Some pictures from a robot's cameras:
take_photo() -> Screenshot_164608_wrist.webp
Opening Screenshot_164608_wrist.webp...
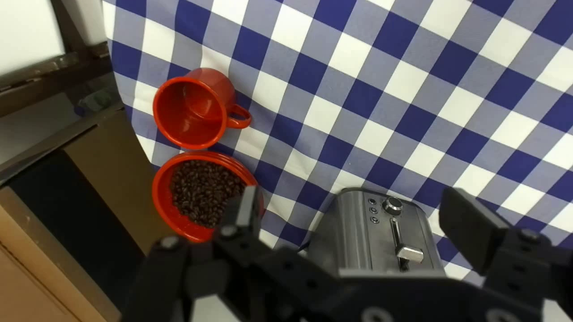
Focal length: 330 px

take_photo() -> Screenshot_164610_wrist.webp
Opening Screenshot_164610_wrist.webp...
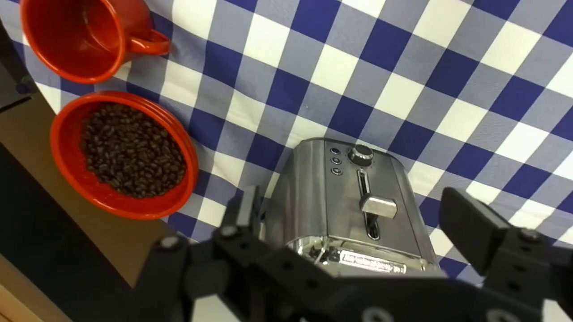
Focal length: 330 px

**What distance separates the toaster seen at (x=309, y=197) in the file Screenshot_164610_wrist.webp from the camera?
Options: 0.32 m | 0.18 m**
0.32 m

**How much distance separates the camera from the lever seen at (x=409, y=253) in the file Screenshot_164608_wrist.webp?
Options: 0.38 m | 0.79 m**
0.38 m

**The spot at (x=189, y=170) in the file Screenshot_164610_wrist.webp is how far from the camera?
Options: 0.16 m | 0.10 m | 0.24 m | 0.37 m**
0.37 m

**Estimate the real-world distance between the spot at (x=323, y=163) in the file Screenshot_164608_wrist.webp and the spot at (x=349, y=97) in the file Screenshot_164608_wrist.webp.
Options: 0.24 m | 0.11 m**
0.11 m

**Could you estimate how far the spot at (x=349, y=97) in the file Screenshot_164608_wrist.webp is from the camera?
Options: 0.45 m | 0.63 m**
0.45 m

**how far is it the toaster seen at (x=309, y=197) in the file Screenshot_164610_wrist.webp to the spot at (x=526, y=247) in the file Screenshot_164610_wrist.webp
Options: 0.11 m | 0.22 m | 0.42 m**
0.22 m

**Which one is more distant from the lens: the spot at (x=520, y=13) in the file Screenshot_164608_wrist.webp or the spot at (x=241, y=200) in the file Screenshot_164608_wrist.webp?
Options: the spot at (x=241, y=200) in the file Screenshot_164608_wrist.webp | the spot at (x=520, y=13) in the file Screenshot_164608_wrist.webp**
the spot at (x=520, y=13) in the file Screenshot_164608_wrist.webp

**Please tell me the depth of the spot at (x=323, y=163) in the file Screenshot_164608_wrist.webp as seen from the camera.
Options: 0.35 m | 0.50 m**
0.50 m

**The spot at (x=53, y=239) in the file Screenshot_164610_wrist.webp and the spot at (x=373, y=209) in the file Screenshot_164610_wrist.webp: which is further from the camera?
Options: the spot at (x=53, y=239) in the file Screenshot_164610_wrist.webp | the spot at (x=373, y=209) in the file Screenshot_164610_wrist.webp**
the spot at (x=53, y=239) in the file Screenshot_164610_wrist.webp

